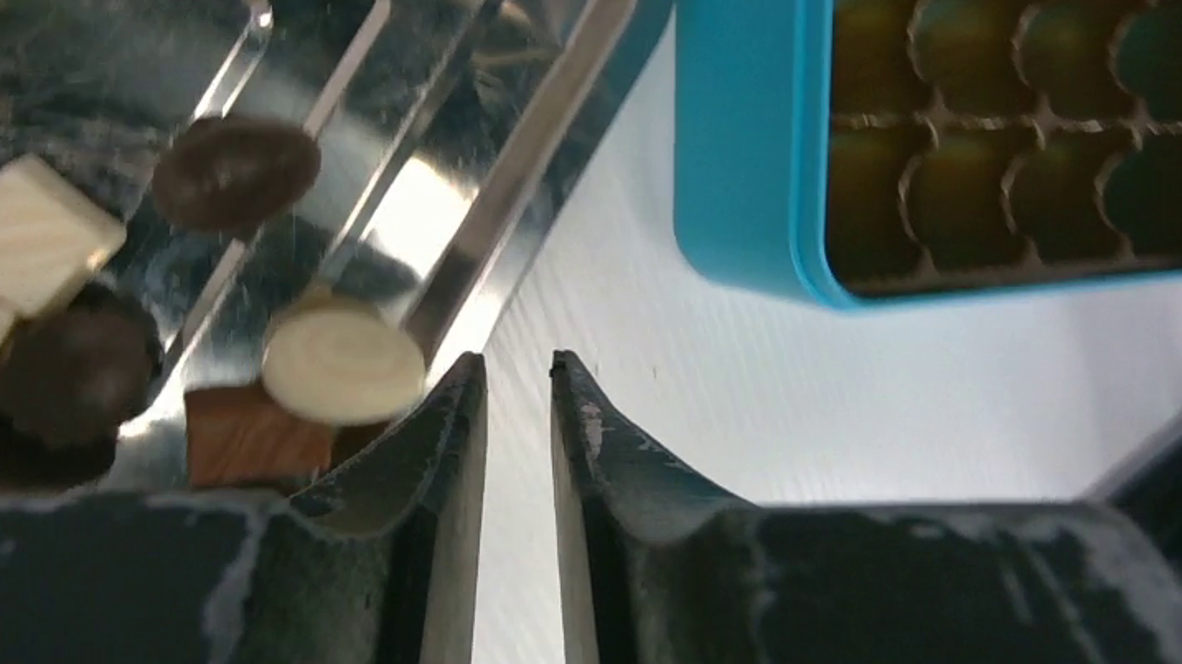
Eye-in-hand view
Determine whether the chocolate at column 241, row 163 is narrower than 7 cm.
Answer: yep
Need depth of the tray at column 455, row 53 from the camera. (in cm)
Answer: ~18.8 cm
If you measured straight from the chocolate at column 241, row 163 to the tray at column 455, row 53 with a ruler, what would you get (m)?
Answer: ~0.064 m
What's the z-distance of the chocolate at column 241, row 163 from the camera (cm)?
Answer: ~15.7 cm
